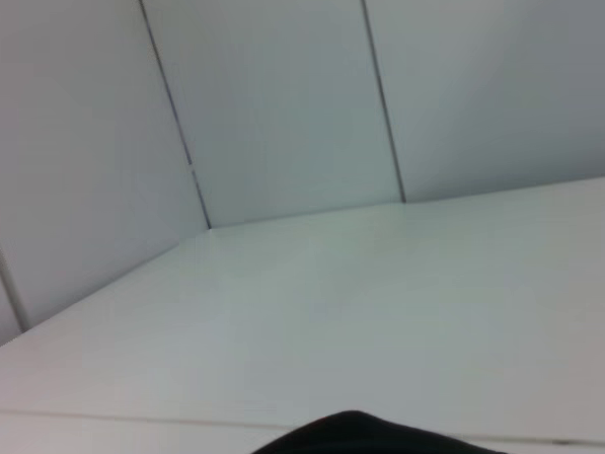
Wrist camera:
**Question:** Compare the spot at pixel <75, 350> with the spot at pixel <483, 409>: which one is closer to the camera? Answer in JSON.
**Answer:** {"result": "spot at pixel <483, 409>"}

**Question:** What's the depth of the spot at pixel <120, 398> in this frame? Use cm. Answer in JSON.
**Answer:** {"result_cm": 56.1}

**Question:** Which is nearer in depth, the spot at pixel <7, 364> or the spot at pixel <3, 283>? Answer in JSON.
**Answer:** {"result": "spot at pixel <7, 364>"}

